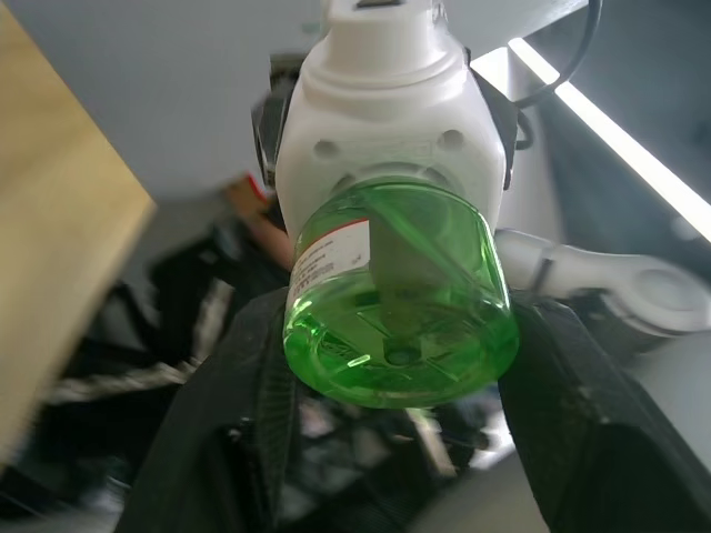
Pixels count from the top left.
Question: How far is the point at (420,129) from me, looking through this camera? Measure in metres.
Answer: 0.091 m

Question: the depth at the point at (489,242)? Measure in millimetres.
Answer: 81 mm

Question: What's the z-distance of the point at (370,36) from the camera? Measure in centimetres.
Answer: 9.0 cm

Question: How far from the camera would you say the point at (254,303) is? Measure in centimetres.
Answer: 8.5 cm

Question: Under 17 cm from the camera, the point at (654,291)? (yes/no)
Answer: no

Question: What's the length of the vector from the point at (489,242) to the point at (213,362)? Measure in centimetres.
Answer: 5.3 cm

